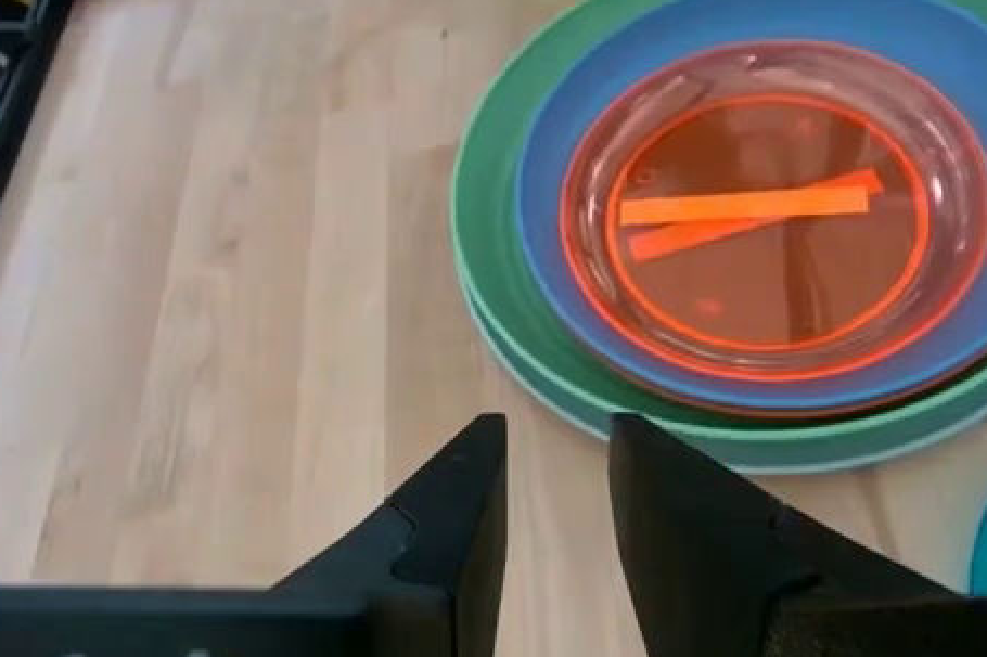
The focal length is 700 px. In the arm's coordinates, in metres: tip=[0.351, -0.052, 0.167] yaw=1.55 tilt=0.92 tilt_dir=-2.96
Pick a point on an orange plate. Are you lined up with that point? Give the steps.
Orange plate: at (790, 220)
Going straight down, the gripper lands at: (646, 627)
Gap right in the picture ≈ 0.075 m
Gap up in the picture ≈ 0.144 m
Picture right, in the arm's axes = (cos(yaw), sin(yaw)) = (cos(1.55), sin(1.55)) = (0.021, 1.000)
Picture up, in the arm's axes = (-sin(yaw), cos(yaw)) = (-1.000, 0.021)
Move = gap right × picture right + gap up × picture up = 0.075 × (0.021, 1.000) + 0.144 × (-1.000, 0.021) = (-0.142, 0.078) m
Goal = tip + move = (0.351, -0.052) + (-0.142, 0.078) = (0.209, 0.026) m
Length of the move = √((-0.142)² + 0.078²) = 0.162 m
Lined up (within 0.02 m)? 0.162 ≥ 0.02, so no
